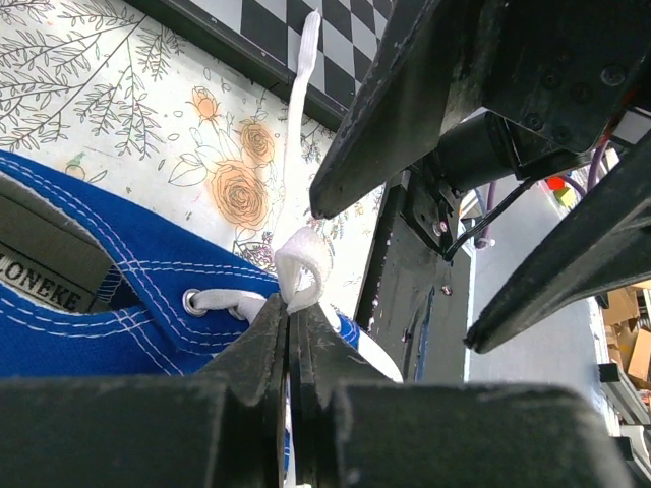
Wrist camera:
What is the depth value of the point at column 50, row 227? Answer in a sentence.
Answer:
The point at column 50, row 227 sits 151 mm from the camera.
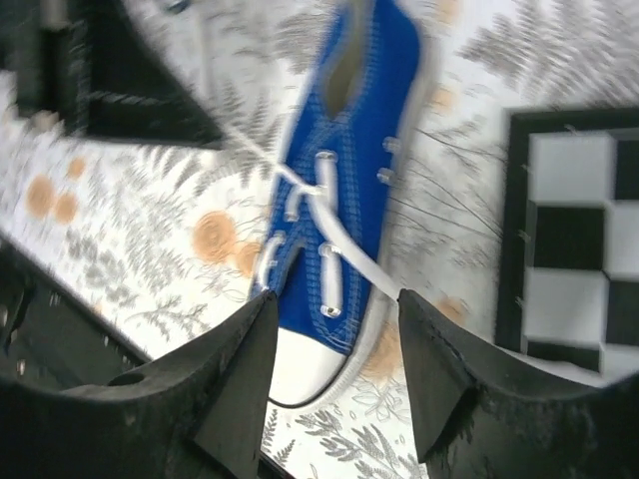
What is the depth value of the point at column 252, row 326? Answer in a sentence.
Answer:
The point at column 252, row 326 sits 108 mm from the camera.
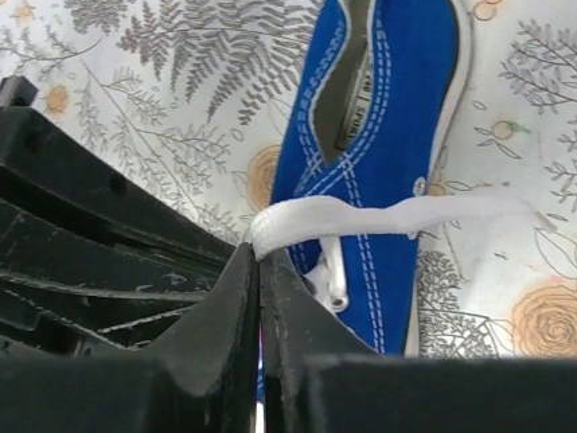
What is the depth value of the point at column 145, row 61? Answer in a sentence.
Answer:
The point at column 145, row 61 sits 337 mm from the camera.
